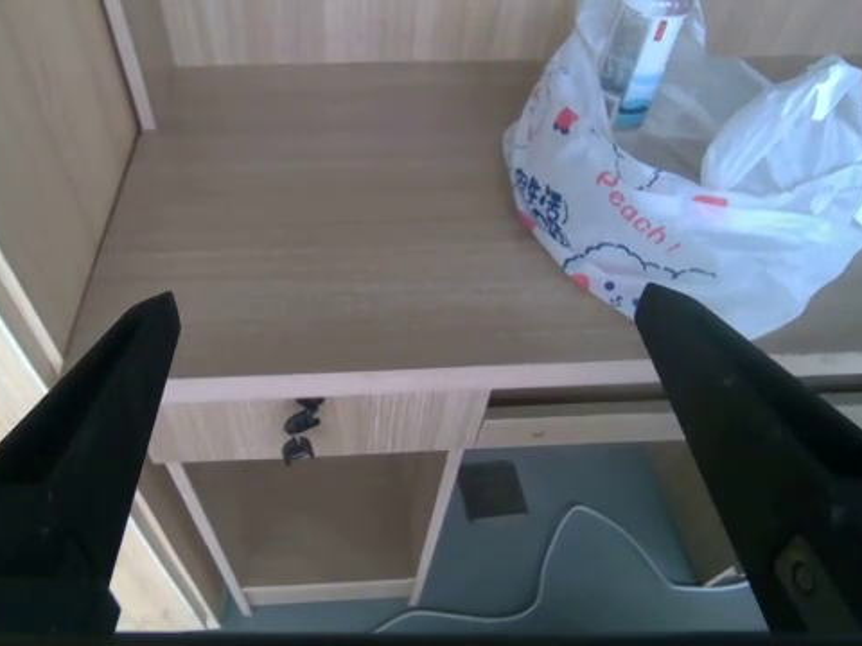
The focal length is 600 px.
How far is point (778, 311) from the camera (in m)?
0.399
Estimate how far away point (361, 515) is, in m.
0.952
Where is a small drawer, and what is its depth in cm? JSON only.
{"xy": [408, 422], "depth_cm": 50.1}
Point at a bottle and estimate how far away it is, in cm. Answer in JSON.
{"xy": [631, 81], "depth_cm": 51.4}
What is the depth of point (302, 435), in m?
0.498
